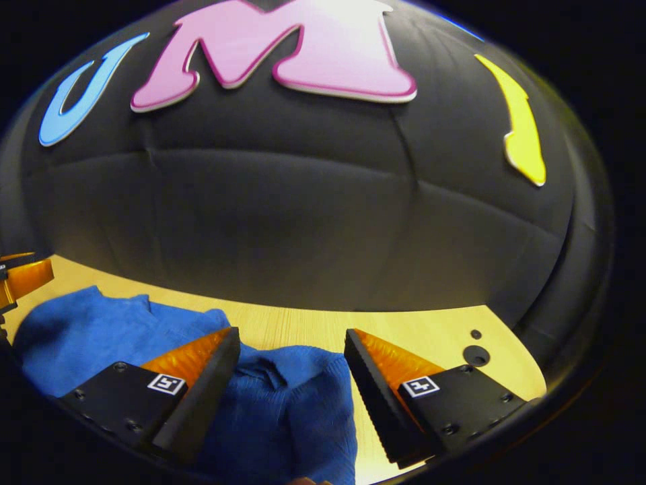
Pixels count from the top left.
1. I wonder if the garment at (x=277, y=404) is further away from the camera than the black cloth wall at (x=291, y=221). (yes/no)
no
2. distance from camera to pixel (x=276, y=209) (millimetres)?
about 224 millimetres
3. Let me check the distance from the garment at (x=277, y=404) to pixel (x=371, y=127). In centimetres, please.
about 30.6 centimetres
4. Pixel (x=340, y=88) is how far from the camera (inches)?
about 6.3 inches
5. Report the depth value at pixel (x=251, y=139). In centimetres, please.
about 18.4 centimetres
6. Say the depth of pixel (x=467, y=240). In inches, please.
about 10.2 inches
